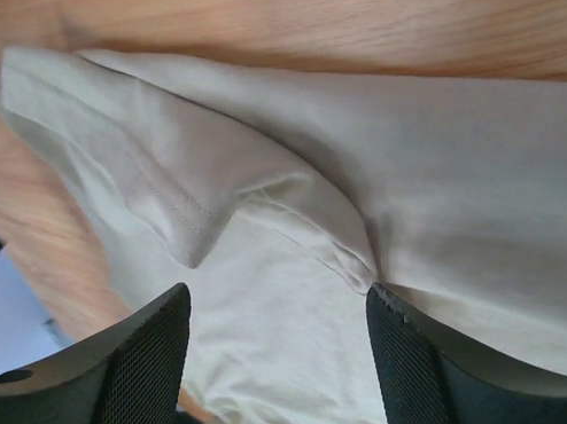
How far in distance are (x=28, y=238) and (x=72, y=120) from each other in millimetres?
354

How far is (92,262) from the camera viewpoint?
1.342 ft

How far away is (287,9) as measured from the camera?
0.144m

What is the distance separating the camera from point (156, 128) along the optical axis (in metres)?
0.175

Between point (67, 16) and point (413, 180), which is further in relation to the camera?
point (67, 16)

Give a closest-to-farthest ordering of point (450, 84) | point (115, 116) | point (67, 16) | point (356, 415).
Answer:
1. point (450, 84)
2. point (115, 116)
3. point (67, 16)
4. point (356, 415)

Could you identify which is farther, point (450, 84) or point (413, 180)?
point (413, 180)

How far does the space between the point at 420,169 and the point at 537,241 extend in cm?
4.1

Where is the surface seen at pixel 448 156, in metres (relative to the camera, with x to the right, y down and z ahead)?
(0.050, -0.017, 0.136)

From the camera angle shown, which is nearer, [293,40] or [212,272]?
[293,40]

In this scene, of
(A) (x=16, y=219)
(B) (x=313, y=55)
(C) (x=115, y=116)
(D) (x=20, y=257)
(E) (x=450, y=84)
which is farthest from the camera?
(D) (x=20, y=257)

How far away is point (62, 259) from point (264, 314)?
0.976 feet

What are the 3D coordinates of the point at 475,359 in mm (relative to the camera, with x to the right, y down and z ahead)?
(36, 28, 82)

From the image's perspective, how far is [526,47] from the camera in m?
0.110

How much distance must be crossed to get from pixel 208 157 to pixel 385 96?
6.3 centimetres

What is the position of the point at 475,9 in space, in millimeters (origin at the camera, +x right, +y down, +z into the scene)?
(48, -50, 112)

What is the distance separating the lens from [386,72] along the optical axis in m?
0.136

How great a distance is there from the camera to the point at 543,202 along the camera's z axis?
126mm

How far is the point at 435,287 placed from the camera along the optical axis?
0.166 meters

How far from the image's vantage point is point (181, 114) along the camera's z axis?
6.76 inches

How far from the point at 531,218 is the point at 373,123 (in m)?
0.055

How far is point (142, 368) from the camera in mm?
96

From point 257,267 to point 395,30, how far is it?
144mm
